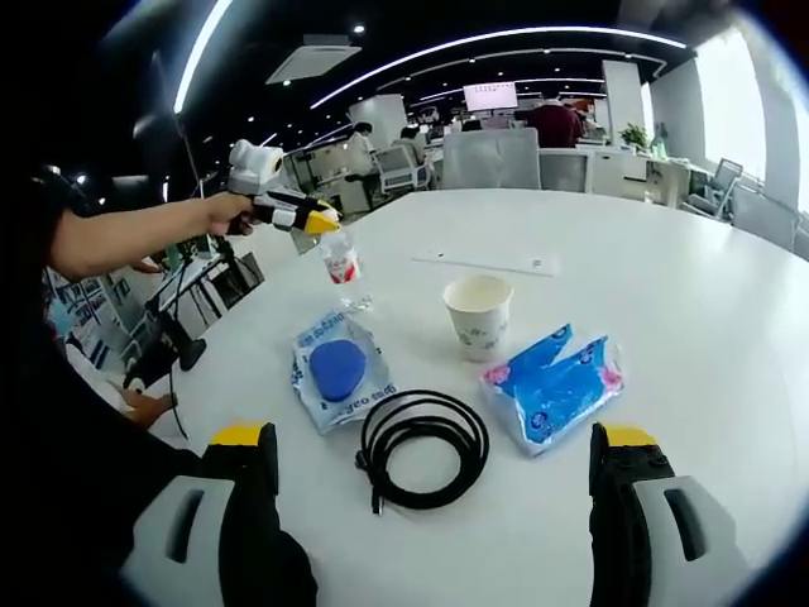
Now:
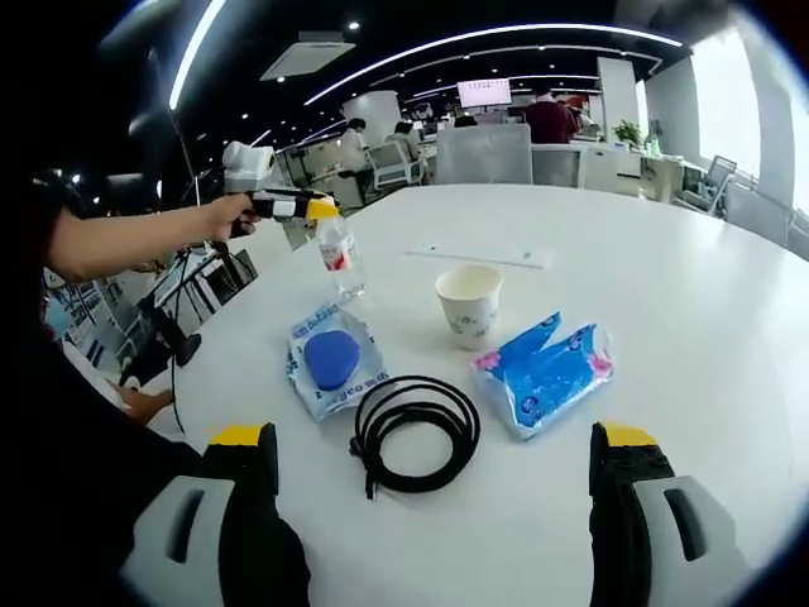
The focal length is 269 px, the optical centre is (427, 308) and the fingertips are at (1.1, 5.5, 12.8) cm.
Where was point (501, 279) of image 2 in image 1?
[511, 290]
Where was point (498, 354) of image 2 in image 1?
[508, 367]
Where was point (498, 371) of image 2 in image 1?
[508, 385]
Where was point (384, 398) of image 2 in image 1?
[392, 413]
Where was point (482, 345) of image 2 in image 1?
[491, 357]
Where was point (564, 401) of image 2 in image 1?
[574, 416]
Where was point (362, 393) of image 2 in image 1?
[368, 407]
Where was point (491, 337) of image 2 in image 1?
[500, 348]
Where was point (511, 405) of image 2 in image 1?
[521, 421]
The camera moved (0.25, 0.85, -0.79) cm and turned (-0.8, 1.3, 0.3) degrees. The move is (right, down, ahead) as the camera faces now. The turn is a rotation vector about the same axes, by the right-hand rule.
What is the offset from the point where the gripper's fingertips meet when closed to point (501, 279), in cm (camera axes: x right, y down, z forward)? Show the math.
Match in image 1: (511, 290)
Lens distortion: small
Corrected for the turn = (511, 290) rotated by (0.8, -1.3, -0.3) degrees = (504, 286)
Parallax in y = 286 - 279 = 7 px, too small to triangulate
Depth ≈ 29.0 cm
Right of the camera ≈ 8.3 cm
Down from the camera ≈ -3.2 cm
Offset = (right, down, depth) - fingertips = (8.3, -3.2, 29.0) - (1.1, 5.5, 12.8) = (7.2, -8.7, 16.2) cm
Is that point where the fingertips would close? no
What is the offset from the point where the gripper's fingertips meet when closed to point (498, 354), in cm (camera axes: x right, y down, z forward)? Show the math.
Match in image 1: (508, 367)
Lens distortion: small
Corrected for the turn = (508, 367) rotated by (0.8, -1.3, -0.3) degrees = (501, 362)
Parallax in y = 362 - 354 = 8 px, too small to triangulate
Depth ≈ 28.0 cm
Right of the camera ≈ 7.7 cm
Down from the camera ≈ 5.0 cm
Offset = (right, down, depth) - fingertips = (7.7, 5.0, 28.0) - (1.1, 5.5, 12.8) = (6.6, -0.5, 15.2) cm
Is that point where the fingertips would close? no
